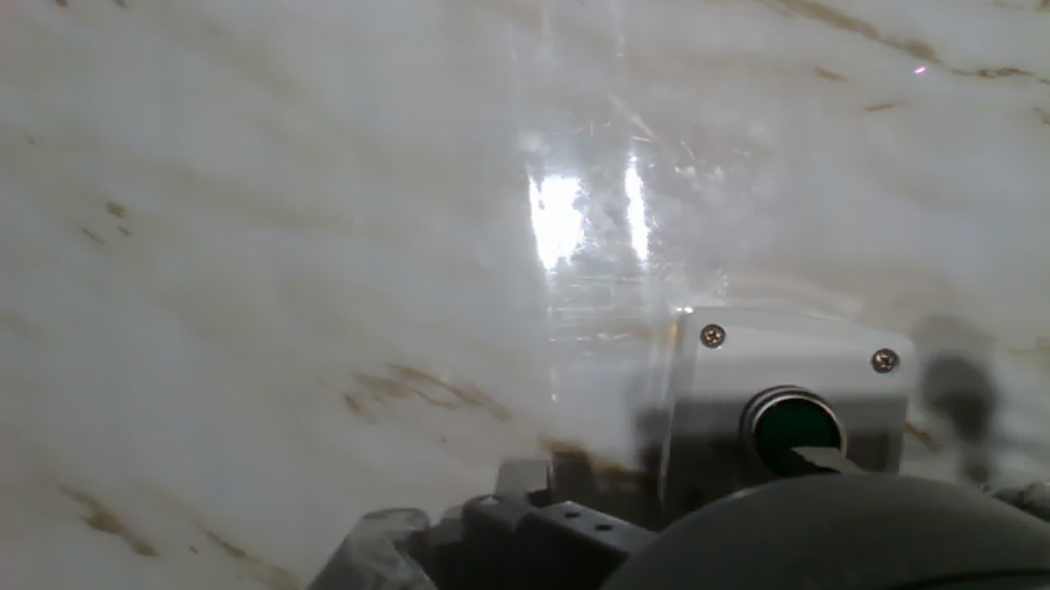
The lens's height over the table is 32 centimeters.
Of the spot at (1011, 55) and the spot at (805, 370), the spot at (805, 370) is higher.
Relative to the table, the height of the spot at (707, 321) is 7 centimeters.
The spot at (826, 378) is 8 centimeters above the table.
